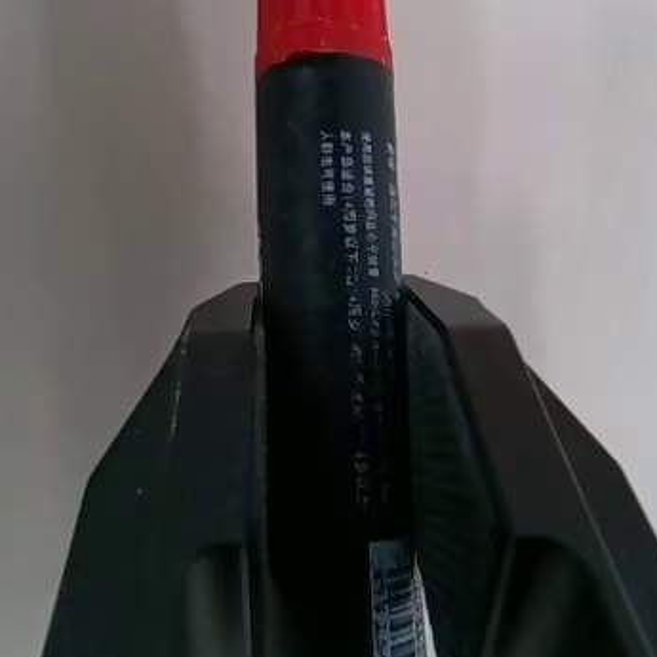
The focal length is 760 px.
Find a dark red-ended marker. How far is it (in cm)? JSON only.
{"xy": [338, 524], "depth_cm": 7.6}
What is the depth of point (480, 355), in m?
0.071
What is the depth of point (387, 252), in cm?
8.4
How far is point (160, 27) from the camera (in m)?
0.128
